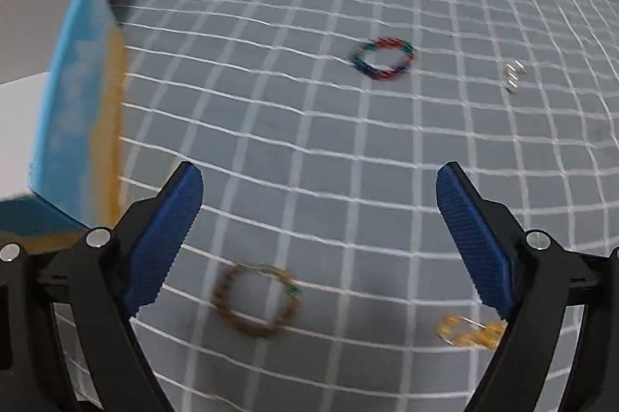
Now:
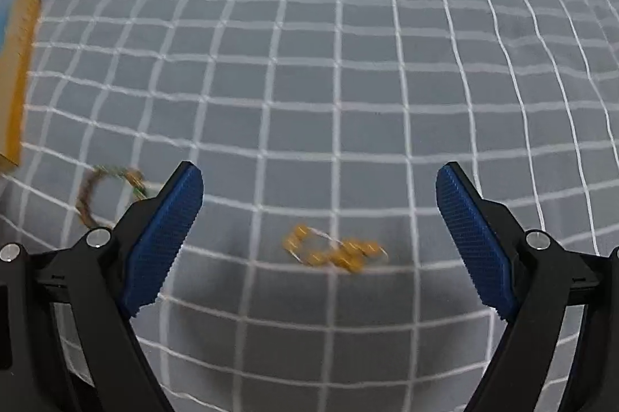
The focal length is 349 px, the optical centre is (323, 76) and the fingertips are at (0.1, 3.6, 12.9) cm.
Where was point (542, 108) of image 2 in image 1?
[617, 205]
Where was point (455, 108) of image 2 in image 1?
[560, 209]
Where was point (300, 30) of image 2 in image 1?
[438, 134]
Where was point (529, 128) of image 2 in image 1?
[607, 223]
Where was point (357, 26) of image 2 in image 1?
[485, 133]
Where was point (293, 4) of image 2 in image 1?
[426, 105]
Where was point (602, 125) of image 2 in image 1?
out of view
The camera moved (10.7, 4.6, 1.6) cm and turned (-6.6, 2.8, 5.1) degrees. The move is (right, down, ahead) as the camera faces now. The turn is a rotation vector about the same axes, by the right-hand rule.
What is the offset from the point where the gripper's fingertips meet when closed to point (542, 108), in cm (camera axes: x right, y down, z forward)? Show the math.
Same point in image 1: (617, 205)
Lens distortion: too large to triangulate
Estimated depth ≈ 24.1 cm
Right of the camera ≈ 17.8 cm
Down from the camera ≈ 2.5 cm
From the fingertips = (right, down, depth) - fingertips = (17.8, 2.5, 24.1) - (0.1, 3.6, 12.9) = (17.7, -1.1, 11.2) cm
Is that point where the fingertips would close? no
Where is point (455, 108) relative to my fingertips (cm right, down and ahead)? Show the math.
Same point in image 1: (560, 209)
Lens distortion: too large to triangulate
Estimated depth ≈ 24.2 cm
Right of the camera ≈ 9.7 cm
Down from the camera ≈ 2.3 cm
From the fingertips = (right, down, depth) - fingertips = (9.7, 2.3, 24.2) - (0.1, 3.6, 12.9) = (9.6, -1.3, 11.3) cm
Is that point where the fingertips would close? no
